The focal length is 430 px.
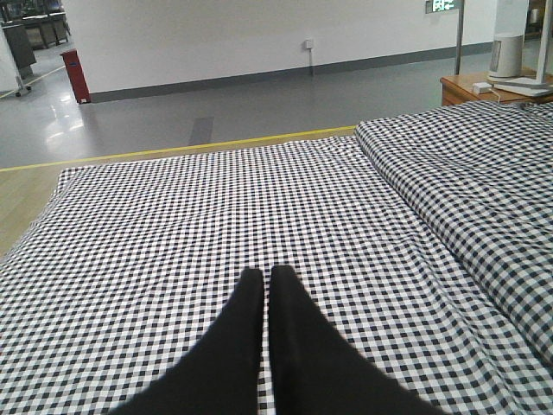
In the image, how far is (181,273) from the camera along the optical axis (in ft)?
2.980

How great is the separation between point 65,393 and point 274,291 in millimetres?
708

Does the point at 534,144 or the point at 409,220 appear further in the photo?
the point at 534,144

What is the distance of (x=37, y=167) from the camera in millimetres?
3300

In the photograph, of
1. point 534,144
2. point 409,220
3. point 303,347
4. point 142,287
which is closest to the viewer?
point 303,347

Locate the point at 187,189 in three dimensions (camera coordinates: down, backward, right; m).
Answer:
(0.003, -1.279, -0.234)

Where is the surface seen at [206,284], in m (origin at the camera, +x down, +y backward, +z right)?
(0.194, -0.864, -0.119)

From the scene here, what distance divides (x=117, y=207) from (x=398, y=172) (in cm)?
78.9

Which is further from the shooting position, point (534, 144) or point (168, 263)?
point (534, 144)

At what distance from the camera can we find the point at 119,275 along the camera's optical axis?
3.061 feet

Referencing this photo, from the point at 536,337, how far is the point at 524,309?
0.041 meters

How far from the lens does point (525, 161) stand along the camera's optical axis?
98.7 cm

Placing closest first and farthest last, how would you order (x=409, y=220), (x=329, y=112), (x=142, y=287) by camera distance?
(x=142, y=287) < (x=409, y=220) < (x=329, y=112)

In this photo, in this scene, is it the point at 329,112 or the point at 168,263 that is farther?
the point at 329,112

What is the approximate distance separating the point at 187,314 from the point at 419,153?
740 millimetres

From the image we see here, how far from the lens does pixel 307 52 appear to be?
15.277 ft

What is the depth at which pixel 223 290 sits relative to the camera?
83.7cm

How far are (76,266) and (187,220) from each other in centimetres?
27.7

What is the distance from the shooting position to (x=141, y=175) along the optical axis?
1430 millimetres

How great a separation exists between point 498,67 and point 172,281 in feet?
5.512

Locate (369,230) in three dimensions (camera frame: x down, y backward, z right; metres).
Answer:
(0.093, -0.953, 0.231)

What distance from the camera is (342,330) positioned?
27.76 inches

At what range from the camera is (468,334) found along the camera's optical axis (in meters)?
0.642
